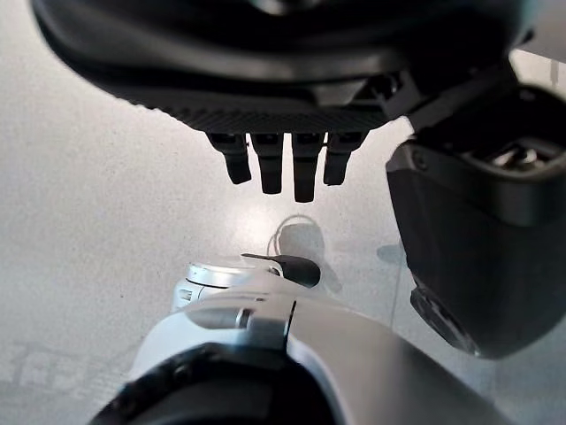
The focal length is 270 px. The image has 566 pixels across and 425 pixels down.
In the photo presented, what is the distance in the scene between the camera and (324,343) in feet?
0.378

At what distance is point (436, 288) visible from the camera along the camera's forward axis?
0.217 ft

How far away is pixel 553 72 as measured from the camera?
2.053 ft

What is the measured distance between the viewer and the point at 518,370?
572 mm

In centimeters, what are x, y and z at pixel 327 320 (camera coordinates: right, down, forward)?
(1.6, 4.9, 13.4)

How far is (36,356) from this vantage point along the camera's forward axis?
1.844 feet

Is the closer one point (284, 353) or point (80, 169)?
point (284, 353)

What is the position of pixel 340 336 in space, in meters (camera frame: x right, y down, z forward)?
(0.020, 0.051, 0.121)

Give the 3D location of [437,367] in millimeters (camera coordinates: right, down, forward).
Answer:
(65, 67, 124)

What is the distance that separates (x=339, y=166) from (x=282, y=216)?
43.6 cm

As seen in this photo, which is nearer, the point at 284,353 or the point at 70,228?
the point at 284,353

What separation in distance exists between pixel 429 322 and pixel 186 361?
0.100m

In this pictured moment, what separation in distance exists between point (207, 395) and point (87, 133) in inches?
27.52

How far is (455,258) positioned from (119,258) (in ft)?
2.189

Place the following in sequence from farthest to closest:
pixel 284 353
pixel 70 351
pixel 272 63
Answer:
pixel 70 351 > pixel 284 353 > pixel 272 63

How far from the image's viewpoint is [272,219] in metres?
0.582

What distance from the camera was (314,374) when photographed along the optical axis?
0.346 feet

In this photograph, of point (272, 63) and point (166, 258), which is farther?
point (166, 258)

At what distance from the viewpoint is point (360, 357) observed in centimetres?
11.1

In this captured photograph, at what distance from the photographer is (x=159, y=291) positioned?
0.572 metres

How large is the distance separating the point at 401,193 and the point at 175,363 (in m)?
0.116

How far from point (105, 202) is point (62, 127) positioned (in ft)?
0.642

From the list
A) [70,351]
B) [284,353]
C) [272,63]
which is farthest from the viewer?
[70,351]
